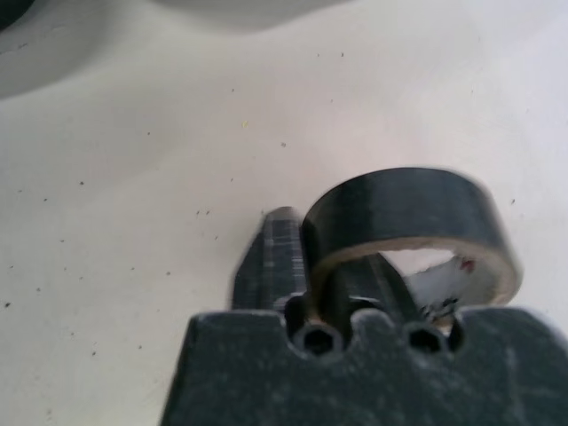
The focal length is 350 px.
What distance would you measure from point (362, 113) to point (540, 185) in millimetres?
77

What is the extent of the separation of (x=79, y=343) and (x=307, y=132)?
0.101m

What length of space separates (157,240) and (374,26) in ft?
0.373

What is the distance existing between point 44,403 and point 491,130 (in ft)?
0.587

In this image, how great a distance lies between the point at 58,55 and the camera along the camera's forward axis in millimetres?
111

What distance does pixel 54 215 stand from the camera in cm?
11.1

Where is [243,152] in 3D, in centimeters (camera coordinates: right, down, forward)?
(-1.2, -2.0, 12.2)

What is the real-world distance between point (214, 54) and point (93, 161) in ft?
0.181

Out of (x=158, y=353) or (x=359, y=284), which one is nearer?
(x=359, y=284)

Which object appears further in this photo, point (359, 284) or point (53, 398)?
point (53, 398)

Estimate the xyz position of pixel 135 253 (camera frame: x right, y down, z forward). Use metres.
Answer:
(-0.046, 0.014, 0.113)

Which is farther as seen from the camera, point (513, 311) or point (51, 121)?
point (51, 121)

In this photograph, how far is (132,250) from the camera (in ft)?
0.370

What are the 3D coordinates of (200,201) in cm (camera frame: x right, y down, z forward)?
(-2.6, -0.3, 11.7)

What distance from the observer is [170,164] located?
118mm

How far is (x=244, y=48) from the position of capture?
0.124 meters

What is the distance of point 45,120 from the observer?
0.113m

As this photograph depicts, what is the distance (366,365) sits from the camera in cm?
5.5

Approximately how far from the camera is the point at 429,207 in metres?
0.067

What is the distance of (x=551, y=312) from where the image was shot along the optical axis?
4.98 inches

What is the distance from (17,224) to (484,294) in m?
0.134
